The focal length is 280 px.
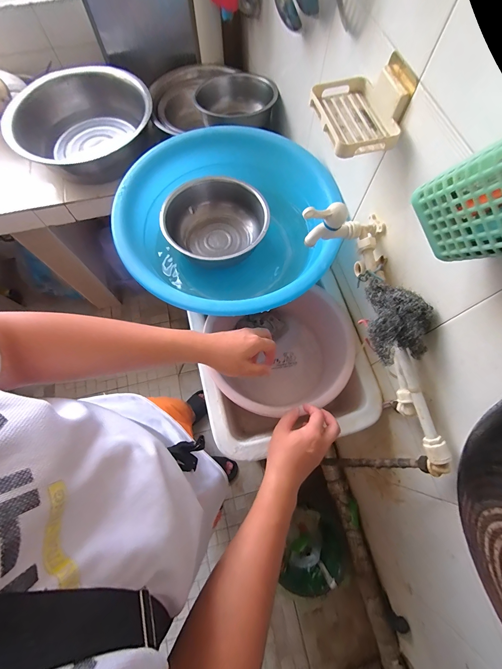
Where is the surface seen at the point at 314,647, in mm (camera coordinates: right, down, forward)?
(235, 1163, 1023)

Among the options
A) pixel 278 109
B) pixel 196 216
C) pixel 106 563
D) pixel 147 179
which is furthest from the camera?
pixel 278 109

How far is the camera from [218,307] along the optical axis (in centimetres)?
45.5

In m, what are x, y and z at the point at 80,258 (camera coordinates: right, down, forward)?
(-0.739, -0.332, 1.197)

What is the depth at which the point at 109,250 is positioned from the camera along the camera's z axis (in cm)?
121.5

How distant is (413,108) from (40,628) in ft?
1.856

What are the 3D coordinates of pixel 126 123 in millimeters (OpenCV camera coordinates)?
(-422, -716, 937)

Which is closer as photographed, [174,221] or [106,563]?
[106,563]

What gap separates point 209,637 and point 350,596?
1.119 meters

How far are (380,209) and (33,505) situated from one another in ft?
1.752

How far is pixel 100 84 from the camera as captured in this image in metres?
0.872

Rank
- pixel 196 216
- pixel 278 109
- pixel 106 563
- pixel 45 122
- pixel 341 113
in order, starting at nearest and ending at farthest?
pixel 106 563 → pixel 341 113 → pixel 196 216 → pixel 278 109 → pixel 45 122

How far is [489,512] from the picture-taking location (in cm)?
23.1

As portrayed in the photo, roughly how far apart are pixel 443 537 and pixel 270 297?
0.534 metres

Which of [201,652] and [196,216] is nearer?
[201,652]

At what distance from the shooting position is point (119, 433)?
0.311m

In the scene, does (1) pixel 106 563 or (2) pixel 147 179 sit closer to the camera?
(1) pixel 106 563

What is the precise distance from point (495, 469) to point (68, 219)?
1.144m

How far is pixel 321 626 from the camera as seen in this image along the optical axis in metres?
1.042

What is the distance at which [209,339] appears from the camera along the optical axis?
407 millimetres

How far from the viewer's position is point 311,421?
1.418 feet

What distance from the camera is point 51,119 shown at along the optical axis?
876 mm

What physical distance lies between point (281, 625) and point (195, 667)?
1.072 meters
